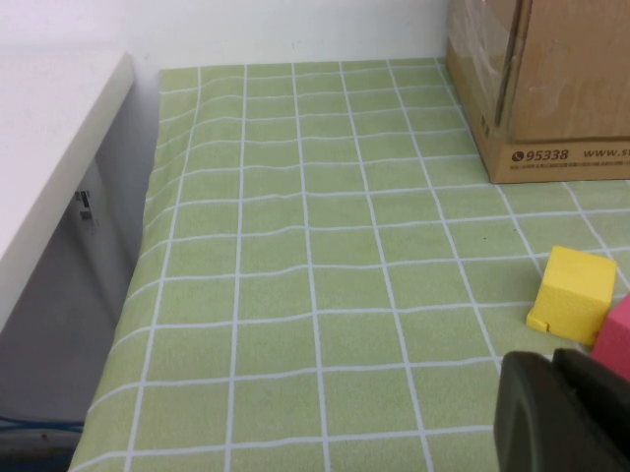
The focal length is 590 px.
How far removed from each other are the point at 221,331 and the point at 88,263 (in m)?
0.431

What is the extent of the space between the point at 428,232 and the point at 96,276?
0.482m

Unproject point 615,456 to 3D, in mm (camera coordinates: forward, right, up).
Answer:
(76, 38, -27)

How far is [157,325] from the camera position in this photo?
1.216 feet

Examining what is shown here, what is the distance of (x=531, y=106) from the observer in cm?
41.1

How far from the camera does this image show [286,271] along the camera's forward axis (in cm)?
40.3

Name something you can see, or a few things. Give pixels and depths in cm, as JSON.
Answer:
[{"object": "yellow block", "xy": [573, 296], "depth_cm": 33.1}]

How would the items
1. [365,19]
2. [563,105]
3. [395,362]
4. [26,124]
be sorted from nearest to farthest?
[395,362] < [563,105] < [26,124] < [365,19]

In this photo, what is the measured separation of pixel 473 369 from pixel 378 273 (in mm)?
92

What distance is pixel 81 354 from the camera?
828mm

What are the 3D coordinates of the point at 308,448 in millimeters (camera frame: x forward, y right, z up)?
(306, -2, -105)

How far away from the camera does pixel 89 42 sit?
2.047 feet

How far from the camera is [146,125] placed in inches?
27.05

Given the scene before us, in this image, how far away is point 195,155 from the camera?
0.519 metres

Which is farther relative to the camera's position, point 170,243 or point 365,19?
point 365,19

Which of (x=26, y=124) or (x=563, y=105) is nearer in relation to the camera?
(x=563, y=105)

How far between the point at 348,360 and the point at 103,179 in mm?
499

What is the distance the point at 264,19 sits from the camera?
61.2 cm
